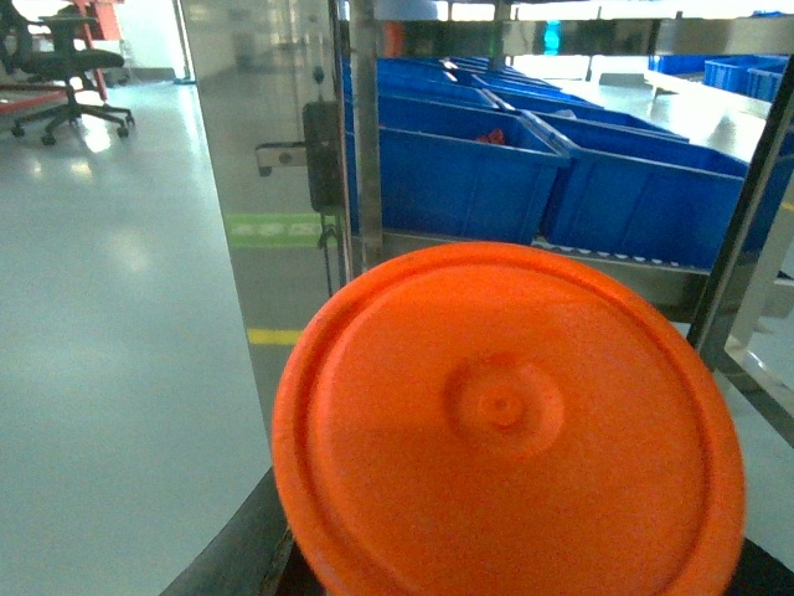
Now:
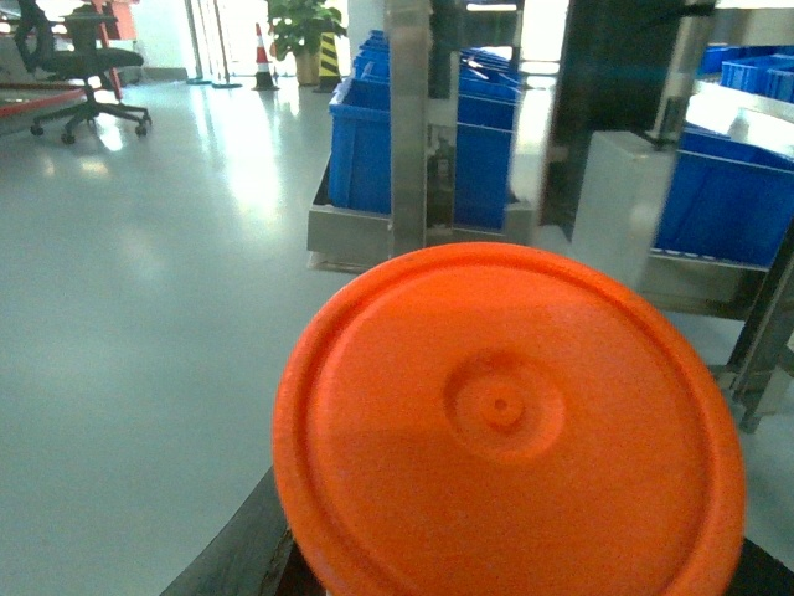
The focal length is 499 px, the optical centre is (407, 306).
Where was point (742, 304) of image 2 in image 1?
[687, 307]
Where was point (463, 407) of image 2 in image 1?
moved
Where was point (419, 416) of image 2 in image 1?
moved
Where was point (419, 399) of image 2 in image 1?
moved
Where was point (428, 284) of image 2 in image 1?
moved
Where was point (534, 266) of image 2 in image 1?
on the gripper
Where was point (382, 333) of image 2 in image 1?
moved
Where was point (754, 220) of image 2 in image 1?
[698, 224]
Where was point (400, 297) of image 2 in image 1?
moved
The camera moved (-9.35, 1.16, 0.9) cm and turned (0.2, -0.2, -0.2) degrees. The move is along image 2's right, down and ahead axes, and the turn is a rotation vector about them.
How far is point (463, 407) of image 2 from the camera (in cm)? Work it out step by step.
Match in image 1: it moved, so can't triangulate
Depth by eye ≈ 6.5 cm
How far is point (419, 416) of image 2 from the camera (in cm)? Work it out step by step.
Match in image 1: it moved, so can't triangulate
Depth by eye ≈ 6.5 cm
